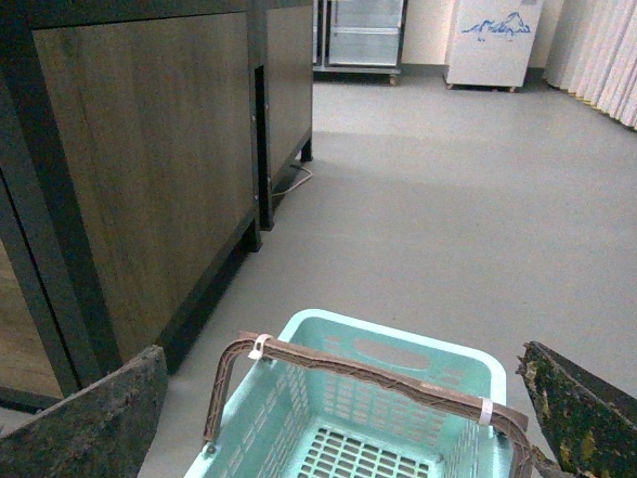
[request] What is the projected distance from the fingertips to the brown handle along the approach direction?
1: 2 cm
2: 15 cm
3: 7 cm
4: 3 cm
[reply] 2
[request] gripper has to go right for the brown handle?
1: No
2: Yes
[reply] 2
[request] What's the image-vertical offset of the brown handle from the gripper's line in the wrist camera?
1: 21 cm up
2: 21 cm down
[reply] 2
